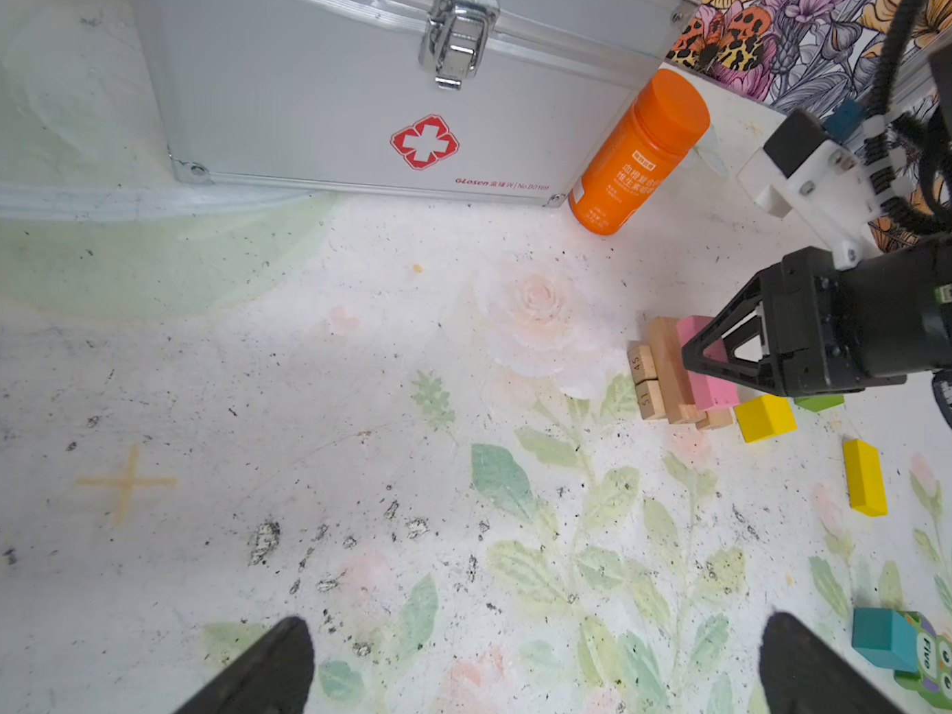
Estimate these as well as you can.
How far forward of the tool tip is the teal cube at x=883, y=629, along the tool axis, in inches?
6.7 inches
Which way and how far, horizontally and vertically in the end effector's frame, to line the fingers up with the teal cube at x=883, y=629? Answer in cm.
26.4 centimeters to the right, then 22.8 centimeters down
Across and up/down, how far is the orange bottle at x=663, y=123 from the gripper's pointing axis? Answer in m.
0.085 meters to the right, then 0.093 meters up
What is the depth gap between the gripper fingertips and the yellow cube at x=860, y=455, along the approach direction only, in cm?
29.0 centimeters
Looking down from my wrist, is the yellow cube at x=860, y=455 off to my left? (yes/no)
no
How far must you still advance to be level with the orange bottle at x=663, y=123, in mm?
279 millimeters
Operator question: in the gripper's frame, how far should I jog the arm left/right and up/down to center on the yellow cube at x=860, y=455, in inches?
11.9 inches to the right, then 6.4 inches down
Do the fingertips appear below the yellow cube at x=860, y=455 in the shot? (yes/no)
yes
